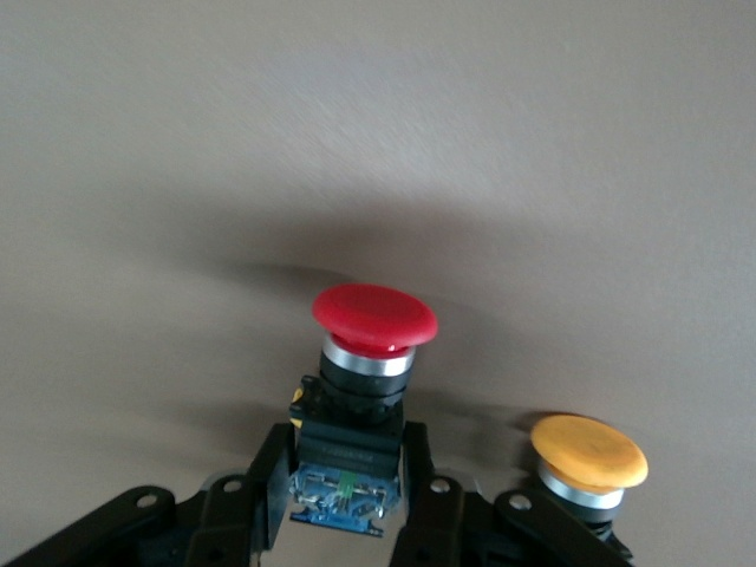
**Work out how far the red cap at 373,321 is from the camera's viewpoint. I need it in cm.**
roughly 14.0 cm

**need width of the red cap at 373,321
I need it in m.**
roughly 0.037 m

